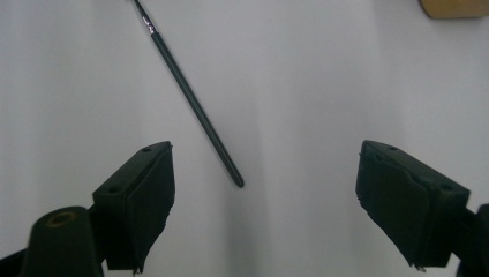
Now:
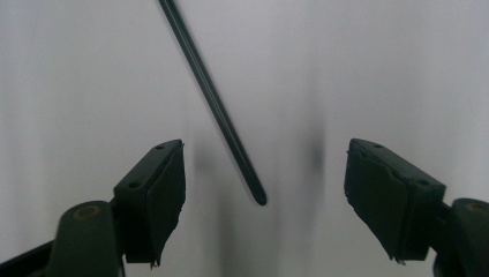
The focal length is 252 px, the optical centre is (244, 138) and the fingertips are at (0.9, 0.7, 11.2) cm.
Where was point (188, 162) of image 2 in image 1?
[177, 164]
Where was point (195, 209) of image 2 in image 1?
[185, 210]
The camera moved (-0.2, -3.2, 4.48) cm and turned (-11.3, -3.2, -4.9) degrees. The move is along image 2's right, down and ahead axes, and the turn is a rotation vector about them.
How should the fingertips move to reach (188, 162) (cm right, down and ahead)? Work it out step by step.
Same point in image 1: (177, 164)
Lens distortion: small
Corrected for the turn = (177, 164) rotated by (11.3, 3.2, 4.9) degrees = (192, 109)
Shift in y = 109 − 162 = -53 px
Pixels from centre = 109 − 138 = -29 px
Depth = (focal length × move down − pixels from centre × move ahead) ÷ shift = (252 × (-3.2) − (-29) × 4.48) ÷ (-53) = (-806.4 − (-129.92)) ÷ (-53) = -676.48 ÷ (-53) = 12.8 cm
Right of the camera = (x − centre x) × depth ÷ focal length = (188 − 244) × 12.8 ÷ 252 = -2.8 cm
Down from the camera = (y − centre y) × depth ÷ focal length = (162 − 138) × 12.8 ÷ 252 = 1.2 cm
Offset = (right, down, depth) − fingertips = (-2.8, 1.2, 12.8) − (0.9, 0.7, 11.2) = (-3.7, 0.5, 1.6) cm
Would the fingertips close on that exact spot? maybe
